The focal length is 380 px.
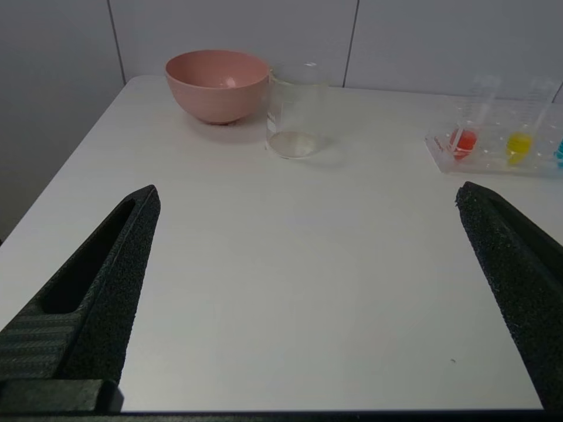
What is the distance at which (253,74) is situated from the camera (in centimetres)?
58.7

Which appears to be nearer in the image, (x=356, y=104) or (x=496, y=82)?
(x=356, y=104)

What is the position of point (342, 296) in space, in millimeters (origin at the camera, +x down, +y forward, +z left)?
(79, 351, -56)

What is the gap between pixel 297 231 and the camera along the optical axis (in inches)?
16.03

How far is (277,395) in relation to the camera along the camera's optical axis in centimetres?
28.3

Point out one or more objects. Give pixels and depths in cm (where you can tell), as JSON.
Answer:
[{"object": "beaker", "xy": [292, 111]}, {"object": "tubes", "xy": [463, 141], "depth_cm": 50.2}]

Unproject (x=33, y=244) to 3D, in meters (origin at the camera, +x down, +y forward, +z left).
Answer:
(0.034, 0.374, 0.247)

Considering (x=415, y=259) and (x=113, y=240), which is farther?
(x=415, y=259)

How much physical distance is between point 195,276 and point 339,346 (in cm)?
14.5

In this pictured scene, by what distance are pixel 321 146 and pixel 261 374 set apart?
327 mm

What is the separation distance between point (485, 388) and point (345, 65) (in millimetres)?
551

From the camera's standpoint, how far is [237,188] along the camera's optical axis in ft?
1.49

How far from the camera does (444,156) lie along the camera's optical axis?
1.709 feet

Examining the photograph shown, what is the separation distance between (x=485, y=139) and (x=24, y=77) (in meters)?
0.79

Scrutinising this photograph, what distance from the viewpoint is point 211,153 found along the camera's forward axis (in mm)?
503

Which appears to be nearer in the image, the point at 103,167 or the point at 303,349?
the point at 303,349

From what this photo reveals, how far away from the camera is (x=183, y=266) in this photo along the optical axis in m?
0.36

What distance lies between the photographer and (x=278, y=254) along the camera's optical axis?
383 mm
